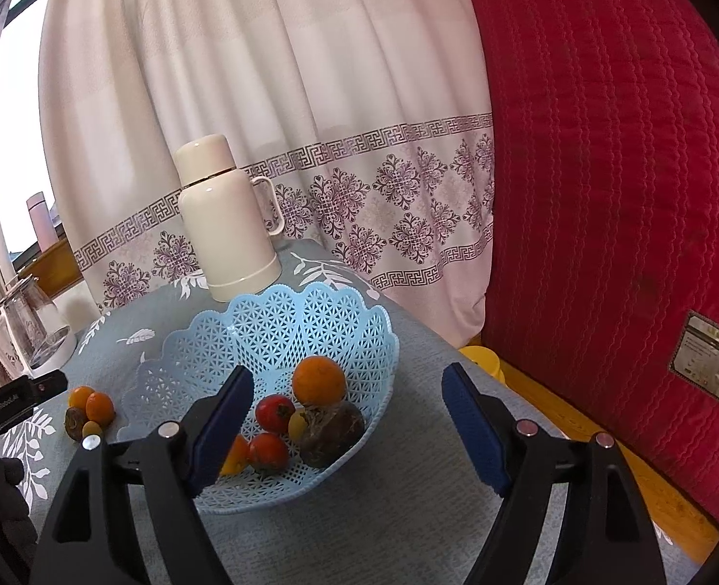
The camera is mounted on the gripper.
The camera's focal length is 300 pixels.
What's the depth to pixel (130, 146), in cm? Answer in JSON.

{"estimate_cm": 44.9}

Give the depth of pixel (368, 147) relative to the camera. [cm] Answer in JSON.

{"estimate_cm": 69.1}

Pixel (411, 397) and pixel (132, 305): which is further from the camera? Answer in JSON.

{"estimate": "pixel (132, 305)"}

